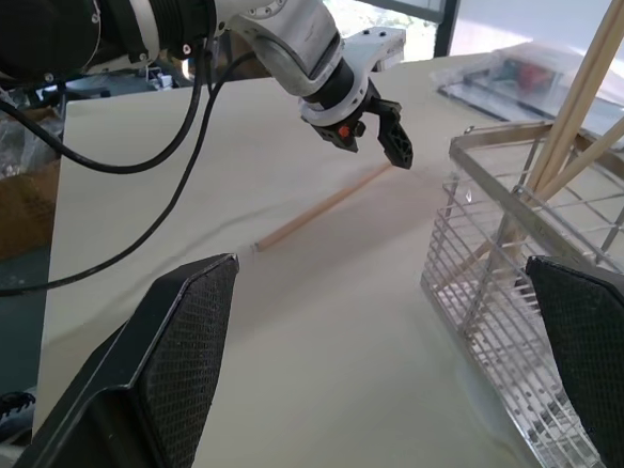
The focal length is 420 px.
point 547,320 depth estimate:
4 inches
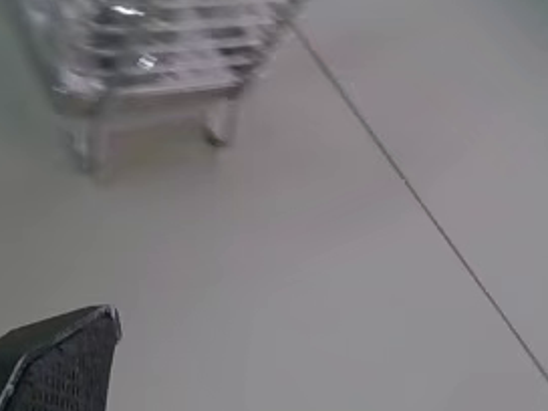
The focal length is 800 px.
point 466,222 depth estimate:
14 inches
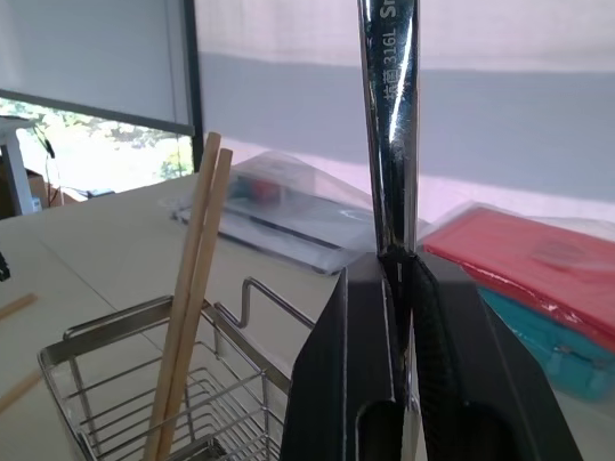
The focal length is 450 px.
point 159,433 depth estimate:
10 inches
